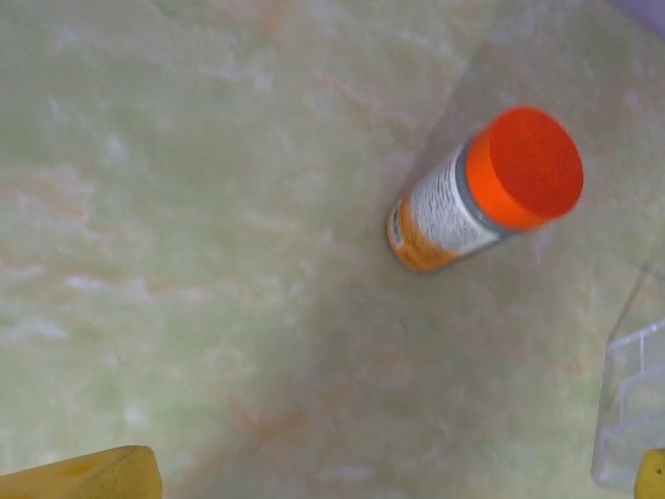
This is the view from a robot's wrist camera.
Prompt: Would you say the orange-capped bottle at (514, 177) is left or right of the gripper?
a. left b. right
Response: b

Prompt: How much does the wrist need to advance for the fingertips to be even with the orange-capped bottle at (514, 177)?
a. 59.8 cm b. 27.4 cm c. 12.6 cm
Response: c

